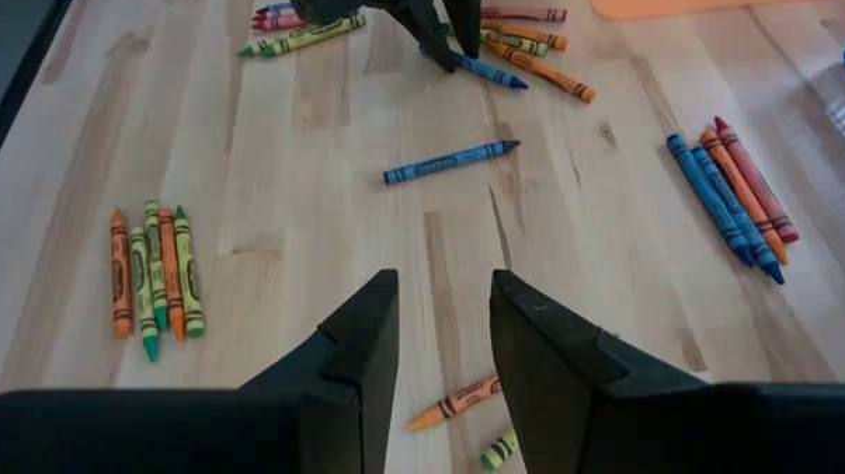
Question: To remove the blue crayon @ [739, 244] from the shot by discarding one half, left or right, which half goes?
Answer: right

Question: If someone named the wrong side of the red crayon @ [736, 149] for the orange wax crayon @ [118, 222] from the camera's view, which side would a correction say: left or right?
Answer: left

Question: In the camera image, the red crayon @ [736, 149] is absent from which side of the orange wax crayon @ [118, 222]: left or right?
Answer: left

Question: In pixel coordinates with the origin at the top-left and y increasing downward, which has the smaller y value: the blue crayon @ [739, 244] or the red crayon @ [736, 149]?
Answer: the red crayon

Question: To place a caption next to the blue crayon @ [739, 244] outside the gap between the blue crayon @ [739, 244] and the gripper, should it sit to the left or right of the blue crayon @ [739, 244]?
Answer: right

